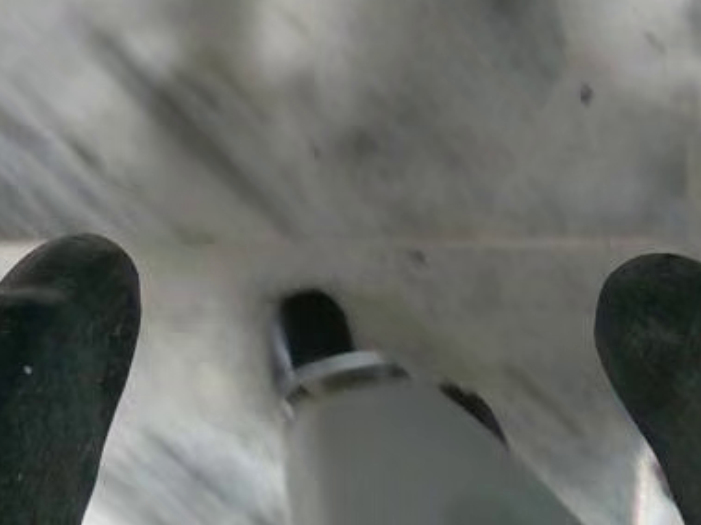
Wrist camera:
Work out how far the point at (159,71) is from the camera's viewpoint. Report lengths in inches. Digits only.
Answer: 24.7
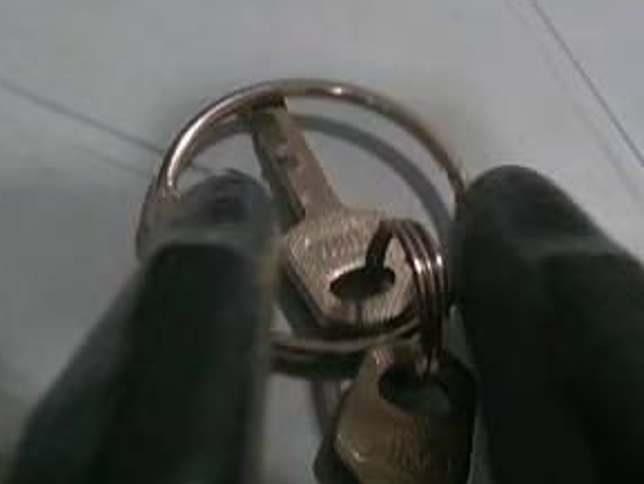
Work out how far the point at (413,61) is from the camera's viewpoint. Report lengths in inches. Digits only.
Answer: 5.2
